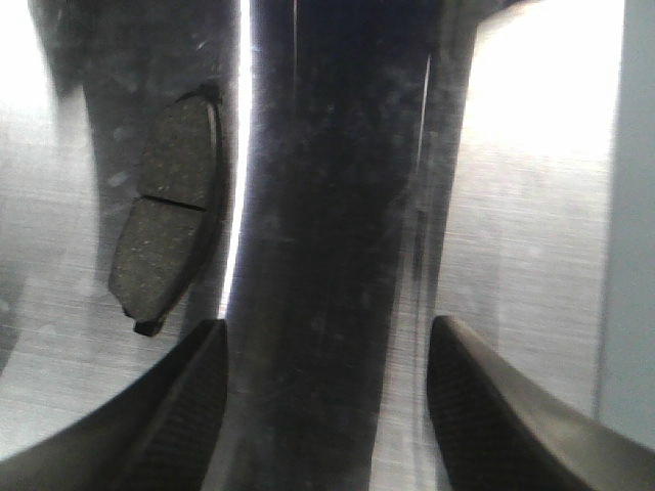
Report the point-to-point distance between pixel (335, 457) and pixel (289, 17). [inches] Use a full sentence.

Pixel (335, 457) and pixel (289, 17) are 8.0 inches apart.

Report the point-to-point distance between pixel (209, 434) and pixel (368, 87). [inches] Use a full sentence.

Pixel (209, 434) and pixel (368, 87) are 6.8 inches apart.

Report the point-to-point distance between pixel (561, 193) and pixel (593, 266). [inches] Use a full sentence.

Pixel (561, 193) and pixel (593, 266) are 1.3 inches apart.

